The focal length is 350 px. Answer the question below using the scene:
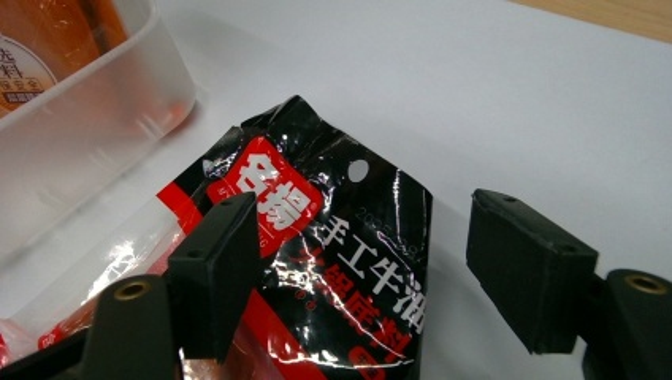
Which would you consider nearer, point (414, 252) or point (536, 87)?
point (414, 252)

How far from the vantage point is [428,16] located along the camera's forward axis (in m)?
0.19

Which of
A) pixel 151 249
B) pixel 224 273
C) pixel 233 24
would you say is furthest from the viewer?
pixel 233 24

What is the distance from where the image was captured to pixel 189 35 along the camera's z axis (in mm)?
228

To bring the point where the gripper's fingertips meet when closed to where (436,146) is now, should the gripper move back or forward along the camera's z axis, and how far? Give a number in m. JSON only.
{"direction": "forward", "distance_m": 0.032}

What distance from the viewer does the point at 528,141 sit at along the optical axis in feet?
0.45

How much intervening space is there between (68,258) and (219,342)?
124mm

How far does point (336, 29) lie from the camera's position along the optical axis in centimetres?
20.3

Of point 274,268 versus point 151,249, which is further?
point 151,249

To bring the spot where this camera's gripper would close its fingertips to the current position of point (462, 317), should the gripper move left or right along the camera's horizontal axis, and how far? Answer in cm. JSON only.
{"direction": "right", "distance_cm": 3.1}

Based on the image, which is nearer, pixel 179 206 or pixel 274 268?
pixel 274 268

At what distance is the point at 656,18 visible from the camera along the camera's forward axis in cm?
17.1

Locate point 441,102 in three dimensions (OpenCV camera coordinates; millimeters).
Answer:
(48, -40, 157)

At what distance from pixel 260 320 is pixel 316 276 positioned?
2.0 cm

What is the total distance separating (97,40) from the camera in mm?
146

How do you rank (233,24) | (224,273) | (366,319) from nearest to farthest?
(224,273) < (366,319) < (233,24)

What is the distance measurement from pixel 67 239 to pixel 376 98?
15.6 centimetres

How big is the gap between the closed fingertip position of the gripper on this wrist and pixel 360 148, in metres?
0.02

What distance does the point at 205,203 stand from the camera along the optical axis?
12.9 cm

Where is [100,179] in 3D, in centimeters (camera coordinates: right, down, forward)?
(-10.9, -0.5, 16.0)

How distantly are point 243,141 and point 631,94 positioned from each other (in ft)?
0.52

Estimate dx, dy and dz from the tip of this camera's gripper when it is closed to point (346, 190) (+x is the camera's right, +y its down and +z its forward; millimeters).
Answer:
(-5, -6, 1)

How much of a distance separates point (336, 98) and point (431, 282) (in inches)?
3.93

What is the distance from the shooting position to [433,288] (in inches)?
4.47

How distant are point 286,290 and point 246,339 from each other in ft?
0.06

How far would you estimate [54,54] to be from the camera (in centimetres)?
14.3

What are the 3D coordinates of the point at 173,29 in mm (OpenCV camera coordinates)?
(-112, -112, 237)
